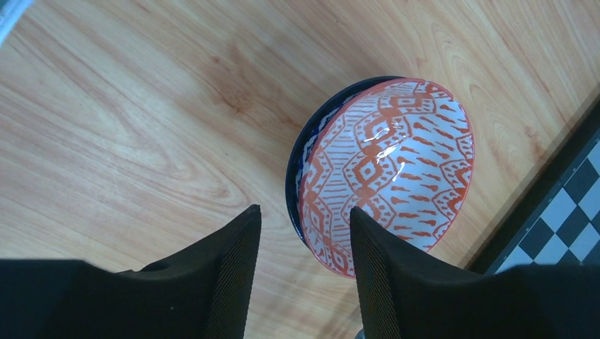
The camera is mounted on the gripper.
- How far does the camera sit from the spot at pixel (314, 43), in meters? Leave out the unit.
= 0.20
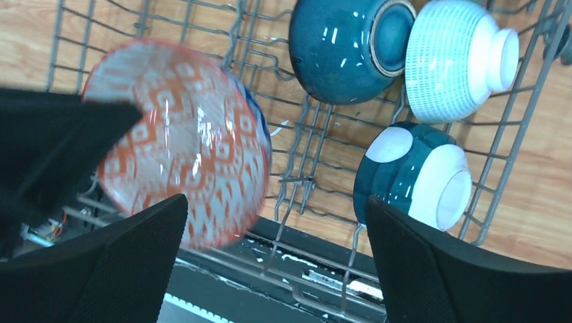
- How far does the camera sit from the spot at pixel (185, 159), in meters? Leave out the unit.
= 0.20
